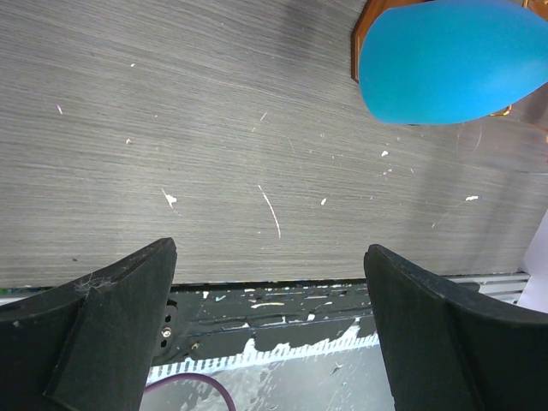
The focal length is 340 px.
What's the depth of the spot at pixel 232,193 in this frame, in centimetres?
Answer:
~36.8 cm
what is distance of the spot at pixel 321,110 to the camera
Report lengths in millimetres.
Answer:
~379 mm
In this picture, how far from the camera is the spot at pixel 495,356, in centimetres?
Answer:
~6.3 cm
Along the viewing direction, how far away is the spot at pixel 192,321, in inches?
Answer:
~15.9 in
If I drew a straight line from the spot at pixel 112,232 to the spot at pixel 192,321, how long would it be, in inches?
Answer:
~5.9 in
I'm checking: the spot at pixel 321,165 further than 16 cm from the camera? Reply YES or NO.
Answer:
YES
